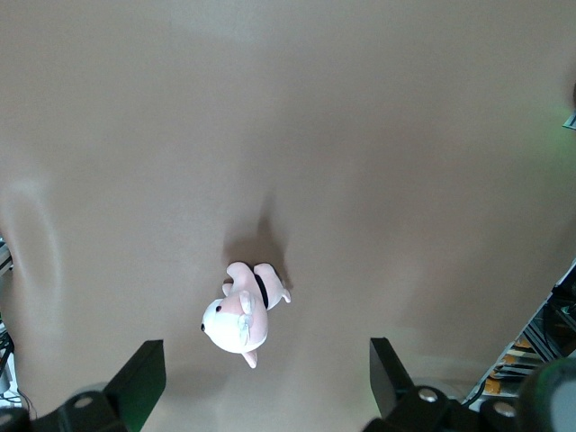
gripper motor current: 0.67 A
[request] distance from the surface at (8, 154) to the puppy @ (240, 318), in centimetres?
[reply] Approx. 46.3 centimeters.
[request] Check whether the distance from the camera to the puppy @ (240, 318) exceeds 100 centimeters. Return a boolean.
[reply] False
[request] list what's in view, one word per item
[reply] plush, surface, gripper, cables
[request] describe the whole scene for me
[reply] A soft toy lies on a smooth, plain beige-brown surface, casting a shadow. Two dark gripper fingers reach in from the bottom edge. Some equipment and cables are partly visible at the left and right edges.
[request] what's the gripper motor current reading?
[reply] The gripper motor current is 0.67 A.
